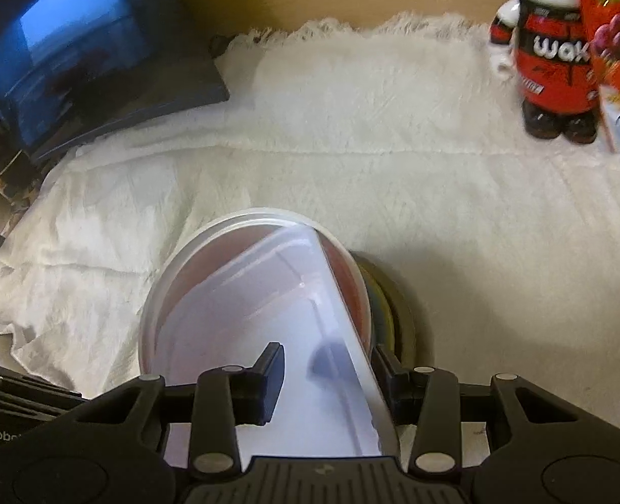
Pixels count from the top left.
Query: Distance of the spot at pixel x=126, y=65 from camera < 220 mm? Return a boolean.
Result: false
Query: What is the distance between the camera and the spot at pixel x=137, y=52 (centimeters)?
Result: Estimated at 43.1 cm.
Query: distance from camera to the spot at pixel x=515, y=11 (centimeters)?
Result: Approximately 25.4 cm.
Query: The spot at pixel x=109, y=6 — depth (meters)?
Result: Around 0.374 m.
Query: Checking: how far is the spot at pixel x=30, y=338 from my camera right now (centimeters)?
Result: About 48.8 cm from the camera.
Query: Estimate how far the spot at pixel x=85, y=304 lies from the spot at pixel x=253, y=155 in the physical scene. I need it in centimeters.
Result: My estimate is 32.2 cm.
